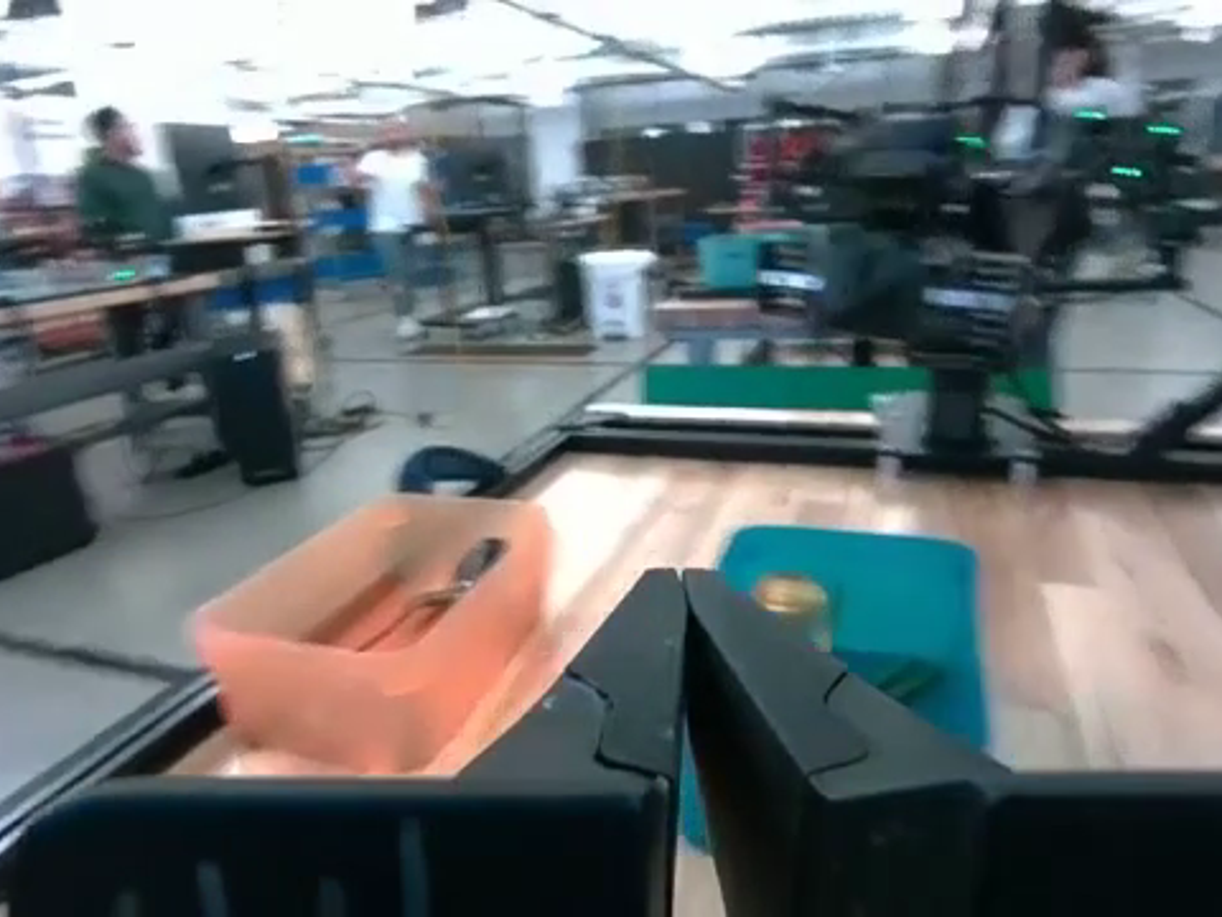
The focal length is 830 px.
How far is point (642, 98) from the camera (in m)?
4.860
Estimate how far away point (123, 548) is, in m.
2.987
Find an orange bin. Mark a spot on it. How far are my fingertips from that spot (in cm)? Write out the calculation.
Where the fingertips would meet: pixel (685, 609), depth: about 11.0 cm
Orange bin: pixel (357, 673), depth: about 36.9 cm
Ahead = object depth - fingertip depth = 36.9 - 11.0 = 25.9 cm
Right of the fingertips: about -12.3 cm
Down from the fingertips: about 7.4 cm
Total distance = sqrt(ahead^2 + right^2 + down^2) = sqrt(25.9^2 + (-12.3)^2 + 7.4^2) = 29.6 cm
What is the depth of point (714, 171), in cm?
491.6
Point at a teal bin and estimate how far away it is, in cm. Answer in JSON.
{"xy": [899, 576], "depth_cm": 44.2}
